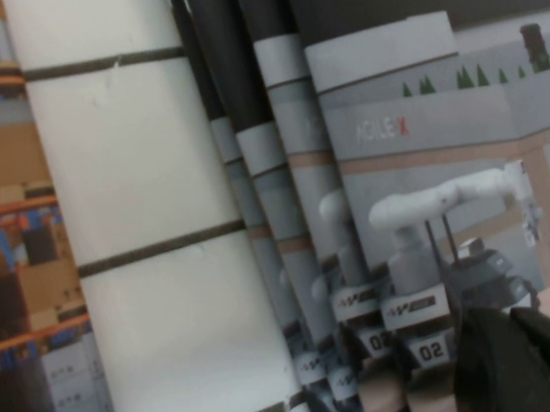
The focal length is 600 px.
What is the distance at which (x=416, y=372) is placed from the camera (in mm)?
149

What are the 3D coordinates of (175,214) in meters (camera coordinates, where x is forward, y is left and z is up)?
(0.146, 0.024, -0.002)

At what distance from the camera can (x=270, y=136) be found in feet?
0.496

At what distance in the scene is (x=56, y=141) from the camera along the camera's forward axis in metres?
0.139

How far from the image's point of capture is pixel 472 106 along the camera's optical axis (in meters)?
0.159

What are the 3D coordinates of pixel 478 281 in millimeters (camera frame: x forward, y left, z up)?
(152, -51, -19)

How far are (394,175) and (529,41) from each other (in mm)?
59

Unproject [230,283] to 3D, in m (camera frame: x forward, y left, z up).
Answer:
(0.148, 0.011, -0.019)

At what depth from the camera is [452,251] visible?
0.151m

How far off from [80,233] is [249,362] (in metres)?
0.051

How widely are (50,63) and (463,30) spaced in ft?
0.350

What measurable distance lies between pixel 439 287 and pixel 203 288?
5.8 cm

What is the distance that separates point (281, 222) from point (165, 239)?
29 mm

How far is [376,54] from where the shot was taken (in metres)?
0.153

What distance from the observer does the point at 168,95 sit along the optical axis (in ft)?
0.488

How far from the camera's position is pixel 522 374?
0.087m

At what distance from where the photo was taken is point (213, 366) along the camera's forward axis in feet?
0.472
